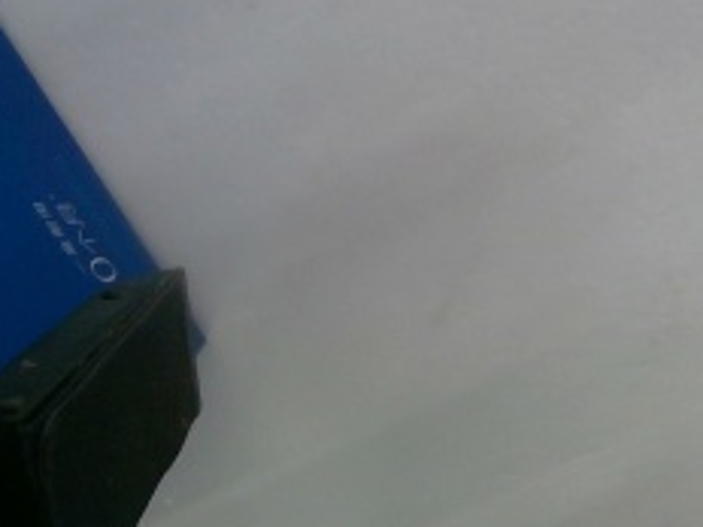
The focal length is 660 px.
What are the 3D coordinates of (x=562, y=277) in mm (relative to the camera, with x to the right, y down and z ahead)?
(61, 4, 187)

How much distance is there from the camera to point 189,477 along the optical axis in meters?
0.21

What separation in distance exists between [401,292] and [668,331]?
8.1cm

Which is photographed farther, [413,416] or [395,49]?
[413,416]

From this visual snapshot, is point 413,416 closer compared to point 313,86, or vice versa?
point 313,86

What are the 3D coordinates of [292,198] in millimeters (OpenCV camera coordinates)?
(-16, -18, 183)

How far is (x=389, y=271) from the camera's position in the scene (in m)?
0.19

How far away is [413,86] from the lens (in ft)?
0.57

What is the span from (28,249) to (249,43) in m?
0.07

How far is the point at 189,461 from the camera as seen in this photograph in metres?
0.21

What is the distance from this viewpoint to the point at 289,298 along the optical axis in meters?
0.19

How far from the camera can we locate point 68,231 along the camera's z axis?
15.1 centimetres

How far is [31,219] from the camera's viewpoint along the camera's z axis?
0.14 metres

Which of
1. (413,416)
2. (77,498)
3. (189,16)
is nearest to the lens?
(77,498)

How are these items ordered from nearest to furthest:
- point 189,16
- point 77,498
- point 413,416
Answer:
point 77,498 → point 189,16 → point 413,416

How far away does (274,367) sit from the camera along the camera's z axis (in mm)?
197

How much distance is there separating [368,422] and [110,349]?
0.432 feet

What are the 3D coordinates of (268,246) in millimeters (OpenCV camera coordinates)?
(-23, -5, 187)

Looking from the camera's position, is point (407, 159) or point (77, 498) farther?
point (407, 159)

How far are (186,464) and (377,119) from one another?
119 millimetres

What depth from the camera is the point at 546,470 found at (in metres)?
0.20

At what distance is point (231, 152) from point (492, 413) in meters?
0.11
